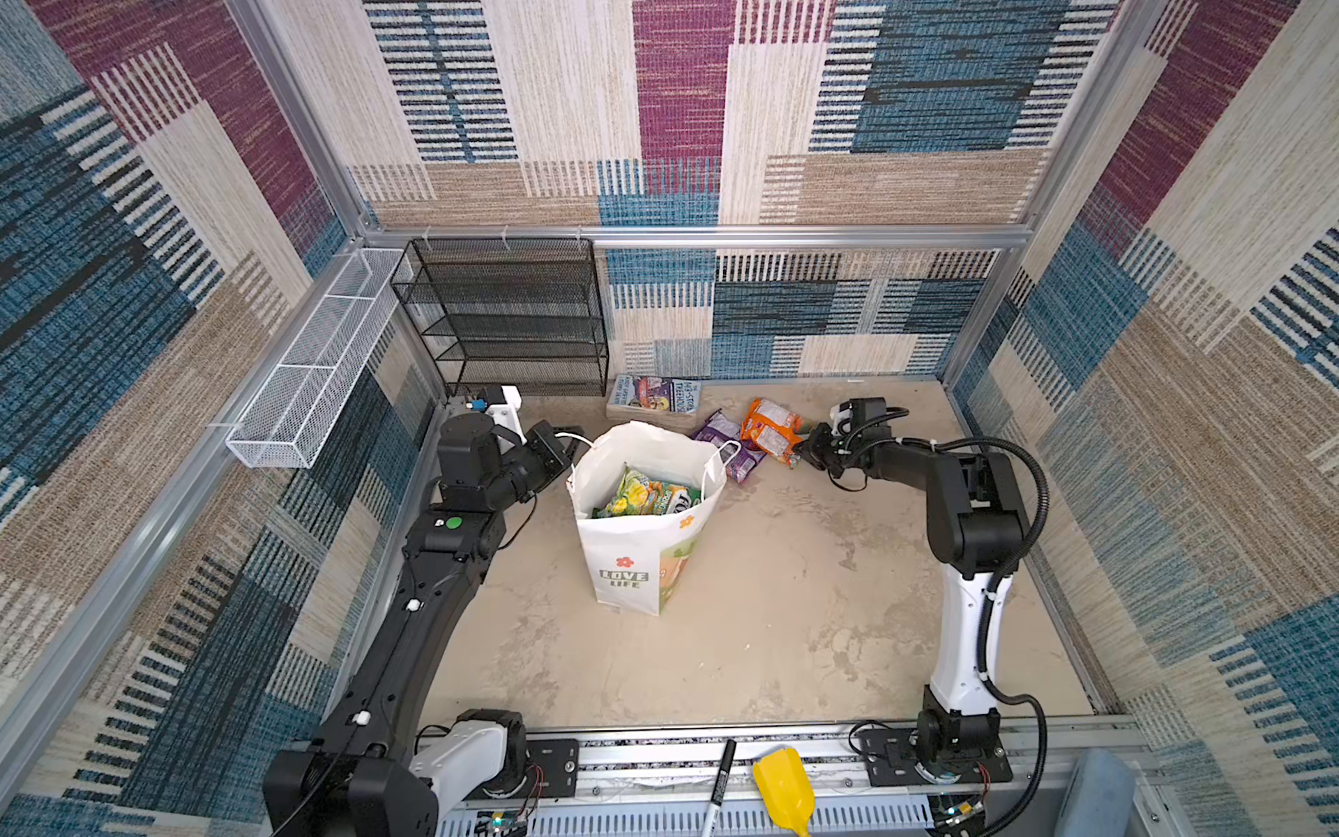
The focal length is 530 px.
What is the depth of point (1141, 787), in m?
0.735
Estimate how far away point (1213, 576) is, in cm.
66.3
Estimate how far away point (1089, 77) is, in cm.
80.9
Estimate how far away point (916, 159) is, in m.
0.899
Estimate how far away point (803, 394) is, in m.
1.228
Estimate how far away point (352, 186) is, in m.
0.895
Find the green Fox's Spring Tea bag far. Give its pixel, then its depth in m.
(635, 494), 0.843 m
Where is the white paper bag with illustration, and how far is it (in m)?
(646, 498), 0.847 m
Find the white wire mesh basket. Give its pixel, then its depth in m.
(345, 318), 0.861 m
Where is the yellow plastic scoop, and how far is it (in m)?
(784, 781), 0.733 m
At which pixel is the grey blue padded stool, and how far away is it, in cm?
(1100, 798), 69.5 cm
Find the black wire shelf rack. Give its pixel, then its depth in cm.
(475, 295), 107.2 cm
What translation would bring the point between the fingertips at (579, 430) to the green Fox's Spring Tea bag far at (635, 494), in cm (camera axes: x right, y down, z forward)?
7.4, 10.2, 8.3
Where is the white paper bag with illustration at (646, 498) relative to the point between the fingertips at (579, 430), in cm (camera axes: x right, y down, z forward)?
9.2, 10.9, 8.6
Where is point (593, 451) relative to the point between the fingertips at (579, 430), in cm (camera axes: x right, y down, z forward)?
1.5, 3.2, 2.6
